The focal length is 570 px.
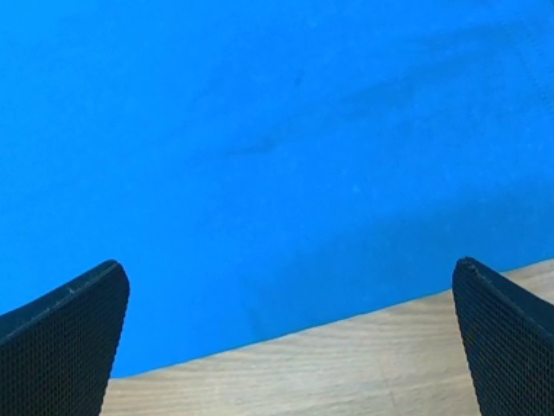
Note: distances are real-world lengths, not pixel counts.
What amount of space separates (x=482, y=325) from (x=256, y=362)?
18.9cm

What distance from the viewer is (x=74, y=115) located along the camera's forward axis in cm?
32.3

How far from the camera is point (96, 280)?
13.4cm

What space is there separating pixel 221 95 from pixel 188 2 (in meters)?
0.051

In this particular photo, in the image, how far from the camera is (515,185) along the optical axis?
241 millimetres

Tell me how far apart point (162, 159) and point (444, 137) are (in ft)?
0.478

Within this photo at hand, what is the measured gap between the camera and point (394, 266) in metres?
0.264

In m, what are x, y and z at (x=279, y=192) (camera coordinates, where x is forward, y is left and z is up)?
(0.282, -0.002, 0.008)

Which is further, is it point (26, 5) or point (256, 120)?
point (26, 5)

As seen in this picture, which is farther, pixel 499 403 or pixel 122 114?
pixel 122 114

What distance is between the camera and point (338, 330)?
27.8 centimetres

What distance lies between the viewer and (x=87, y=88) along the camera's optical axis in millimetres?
318

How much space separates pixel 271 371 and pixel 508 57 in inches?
7.40

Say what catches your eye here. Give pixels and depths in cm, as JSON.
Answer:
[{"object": "shirt", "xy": [205, 64], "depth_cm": 29.0}]

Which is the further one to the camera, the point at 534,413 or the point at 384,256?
the point at 384,256

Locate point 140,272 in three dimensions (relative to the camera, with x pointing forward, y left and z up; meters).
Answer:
(0.316, 0.074, -0.035)

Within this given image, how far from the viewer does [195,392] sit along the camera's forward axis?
311 mm

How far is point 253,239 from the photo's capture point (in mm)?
290
